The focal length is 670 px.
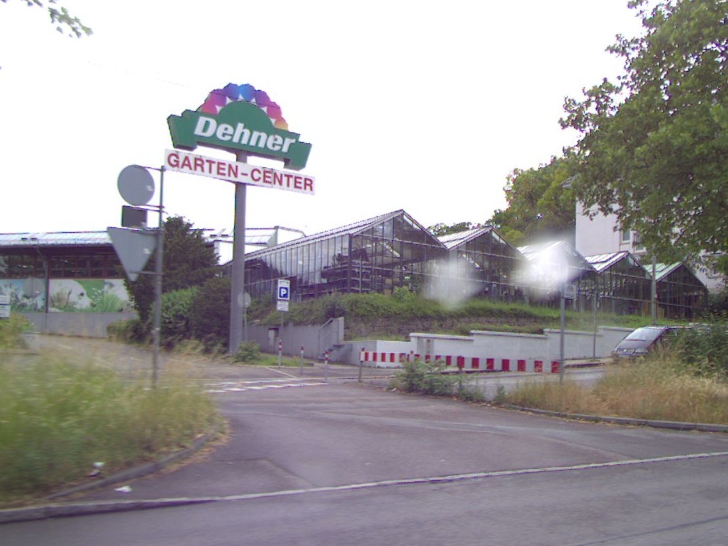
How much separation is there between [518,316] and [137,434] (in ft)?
98.9

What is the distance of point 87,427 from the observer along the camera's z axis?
7053mm

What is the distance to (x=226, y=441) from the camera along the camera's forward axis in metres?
8.58

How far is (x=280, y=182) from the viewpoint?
2943cm

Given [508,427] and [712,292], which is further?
[712,292]

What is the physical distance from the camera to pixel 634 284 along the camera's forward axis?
1981 inches

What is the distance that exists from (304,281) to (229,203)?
8.66 m

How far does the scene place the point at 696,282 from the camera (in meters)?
49.8

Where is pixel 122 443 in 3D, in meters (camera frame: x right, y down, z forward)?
(-2.68, 1.81, 7.20)

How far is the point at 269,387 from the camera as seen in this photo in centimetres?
1541

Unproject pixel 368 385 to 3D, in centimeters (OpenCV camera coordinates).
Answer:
(12, 287, 1773)

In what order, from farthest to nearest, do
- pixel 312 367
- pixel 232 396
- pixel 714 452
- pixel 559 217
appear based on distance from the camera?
pixel 559 217 → pixel 312 367 → pixel 232 396 → pixel 714 452

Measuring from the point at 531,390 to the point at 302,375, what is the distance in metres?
8.07

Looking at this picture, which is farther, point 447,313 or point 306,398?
point 447,313

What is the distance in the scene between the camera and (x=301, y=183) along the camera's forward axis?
30036mm

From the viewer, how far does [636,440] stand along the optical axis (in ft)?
33.5

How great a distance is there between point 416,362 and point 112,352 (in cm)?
996

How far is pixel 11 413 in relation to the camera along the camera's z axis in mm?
6527

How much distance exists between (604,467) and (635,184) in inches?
564

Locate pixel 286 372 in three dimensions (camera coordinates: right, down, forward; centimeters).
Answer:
(-249, 304, 2104)

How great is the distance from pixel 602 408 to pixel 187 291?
20.6 meters

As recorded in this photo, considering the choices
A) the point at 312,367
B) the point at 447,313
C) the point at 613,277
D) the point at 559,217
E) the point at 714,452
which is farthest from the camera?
the point at 559,217

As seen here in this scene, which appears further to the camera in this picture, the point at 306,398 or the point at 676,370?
the point at 676,370
